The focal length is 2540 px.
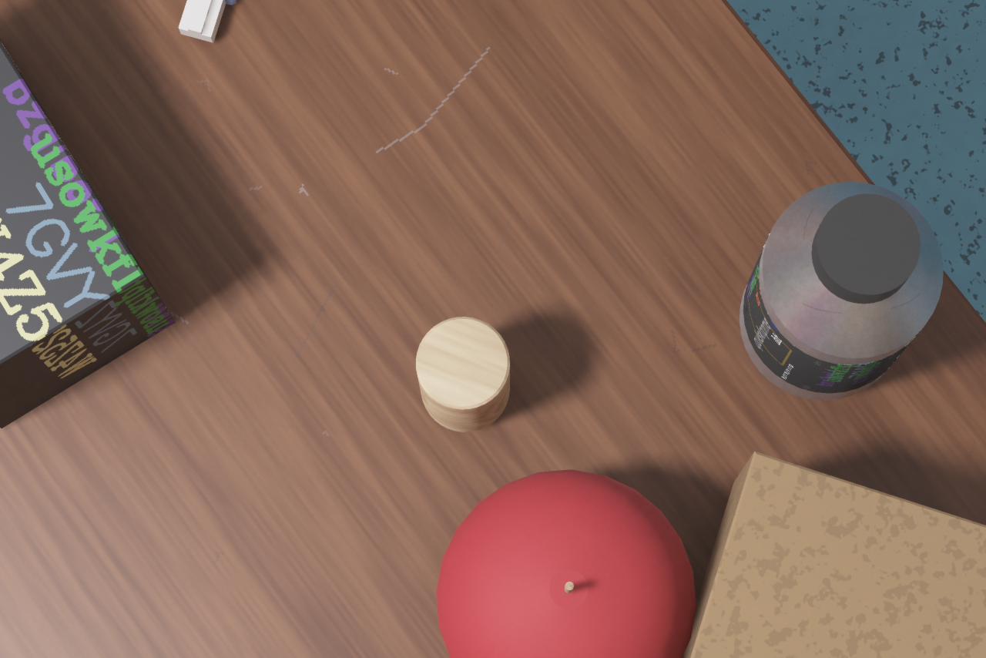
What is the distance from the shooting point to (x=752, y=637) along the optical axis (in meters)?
0.751

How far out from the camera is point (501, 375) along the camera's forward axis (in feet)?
2.595

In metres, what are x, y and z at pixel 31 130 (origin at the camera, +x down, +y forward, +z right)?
(-0.061, 0.780, -0.142)

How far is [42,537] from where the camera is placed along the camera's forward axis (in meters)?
0.831

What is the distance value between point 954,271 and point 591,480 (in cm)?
95.2

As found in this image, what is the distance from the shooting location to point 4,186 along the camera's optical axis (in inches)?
30.58

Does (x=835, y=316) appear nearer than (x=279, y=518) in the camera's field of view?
Yes

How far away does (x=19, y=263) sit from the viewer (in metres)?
0.772

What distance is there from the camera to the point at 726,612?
75.3cm

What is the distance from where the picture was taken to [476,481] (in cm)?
83.4

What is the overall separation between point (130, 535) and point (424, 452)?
10.0cm

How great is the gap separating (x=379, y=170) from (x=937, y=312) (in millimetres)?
192

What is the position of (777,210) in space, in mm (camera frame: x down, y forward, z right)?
(-40, 850, 95)

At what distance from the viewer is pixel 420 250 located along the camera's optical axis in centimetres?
84.8

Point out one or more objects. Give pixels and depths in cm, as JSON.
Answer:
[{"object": "cylinder", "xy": [464, 374], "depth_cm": 79.1}]

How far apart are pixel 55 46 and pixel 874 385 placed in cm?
29.9

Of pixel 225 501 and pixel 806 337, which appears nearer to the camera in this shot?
pixel 806 337

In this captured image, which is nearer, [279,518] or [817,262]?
[817,262]
